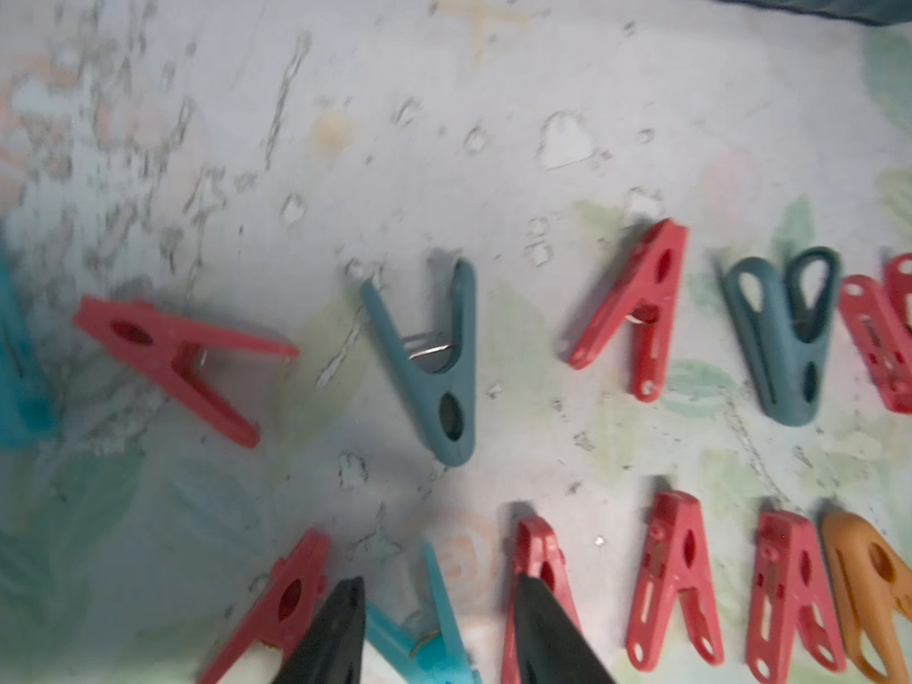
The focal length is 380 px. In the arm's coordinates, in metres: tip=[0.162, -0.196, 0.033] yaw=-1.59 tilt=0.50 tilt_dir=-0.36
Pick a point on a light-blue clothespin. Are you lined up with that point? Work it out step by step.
Light-blue clothespin: at (449, 656)
Where the gripper would land: (424, 530)
Gap right in the picture ≈ 0.007 m
Gap up in the picture ≈ -0.034 m
Picture right, in the arm's axes = (cos(yaw), sin(yaw)) = (cos(-1.59), sin(-1.59)) = (-0.019, -1.000)
Picture up, in the arm's axes = (-sin(yaw), cos(yaw)) = (1.000, -0.019)
Move = gap right * picture right + gap up * picture up = 0.007 * (-0.019, -1.000) + (-0.034) * (1.000, -0.019) = (-0.034, -0.006) m
Goal = tip + move = (0.162, -0.196) + (-0.034, -0.006) = (0.128, -0.202) m
Distance to move = sqrt((-0.034)^2 + (-0.006)^2) = 0.035 m
Lined up (within 0.02 m)? 0.035 >= 0.02, so no
